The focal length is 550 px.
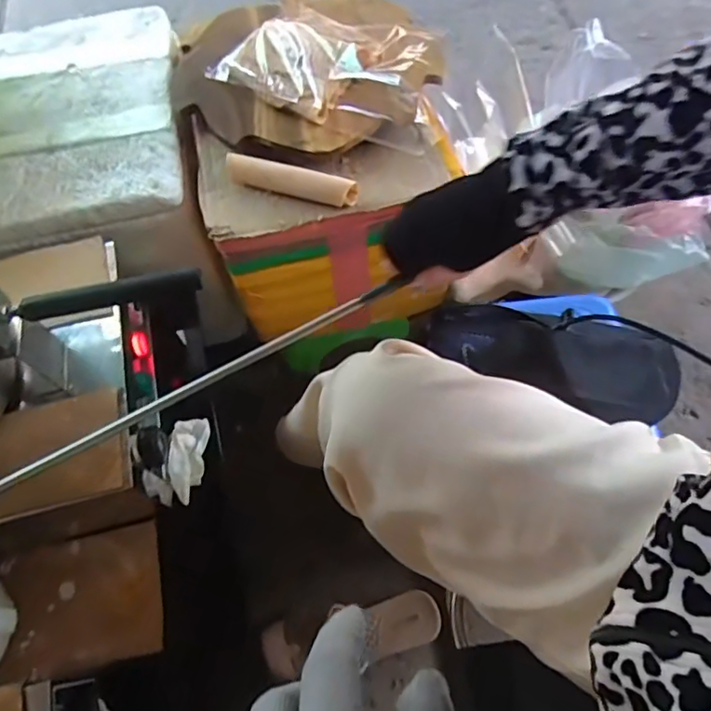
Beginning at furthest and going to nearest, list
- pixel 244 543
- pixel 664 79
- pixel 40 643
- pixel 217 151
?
pixel 244 543 → pixel 217 151 → pixel 40 643 → pixel 664 79

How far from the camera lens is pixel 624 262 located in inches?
28.22

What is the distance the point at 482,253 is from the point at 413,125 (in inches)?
11.14

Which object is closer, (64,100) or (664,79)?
(664,79)

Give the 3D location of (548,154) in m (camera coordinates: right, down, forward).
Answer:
(0.132, -0.138, 0.378)

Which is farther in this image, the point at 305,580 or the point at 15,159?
the point at 305,580

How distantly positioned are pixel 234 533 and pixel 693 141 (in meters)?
0.646

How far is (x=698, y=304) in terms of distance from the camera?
975 mm

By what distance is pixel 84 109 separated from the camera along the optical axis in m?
0.675

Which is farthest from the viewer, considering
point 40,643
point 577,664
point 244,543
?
point 244,543

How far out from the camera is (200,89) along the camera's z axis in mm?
668

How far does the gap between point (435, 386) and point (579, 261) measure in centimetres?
42.6

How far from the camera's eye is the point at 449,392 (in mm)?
414

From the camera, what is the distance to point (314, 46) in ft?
1.978

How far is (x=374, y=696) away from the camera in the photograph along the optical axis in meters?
0.727

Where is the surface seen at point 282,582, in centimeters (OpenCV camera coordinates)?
(-9.7, 30.1, 73.3)

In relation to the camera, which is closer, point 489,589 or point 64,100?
point 489,589

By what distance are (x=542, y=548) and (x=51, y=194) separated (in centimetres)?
60.9

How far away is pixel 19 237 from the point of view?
0.611 metres

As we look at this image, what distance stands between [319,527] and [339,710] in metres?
0.603

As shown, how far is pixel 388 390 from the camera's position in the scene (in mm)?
415

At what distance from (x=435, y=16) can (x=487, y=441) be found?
1.372 meters

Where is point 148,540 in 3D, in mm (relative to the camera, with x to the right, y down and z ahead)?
(-215, 192, 572)
